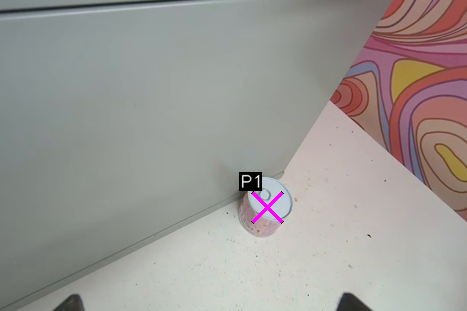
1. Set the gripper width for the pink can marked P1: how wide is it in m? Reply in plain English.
The pink can marked P1: about 0.073m.
